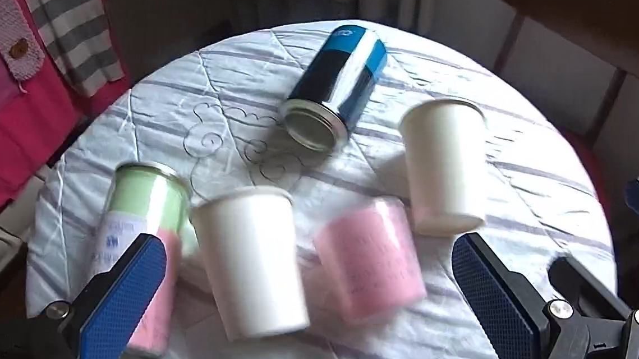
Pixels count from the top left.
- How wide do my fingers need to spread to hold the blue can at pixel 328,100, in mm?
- A grasp on the blue can at pixel 328,100 requires a jaw opening of about 58 millimeters.
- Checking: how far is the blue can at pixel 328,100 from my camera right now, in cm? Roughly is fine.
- The estimated depth of the blue can at pixel 328,100 from the camera is 26 centimeters.
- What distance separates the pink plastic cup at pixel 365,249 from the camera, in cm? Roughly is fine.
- Looking through the camera, the pink plastic cup at pixel 365,249 is about 19 centimeters away.
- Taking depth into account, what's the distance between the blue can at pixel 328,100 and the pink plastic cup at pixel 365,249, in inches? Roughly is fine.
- Taking depth into account, the blue can at pixel 328,100 and the pink plastic cup at pixel 365,249 are 5 inches apart.
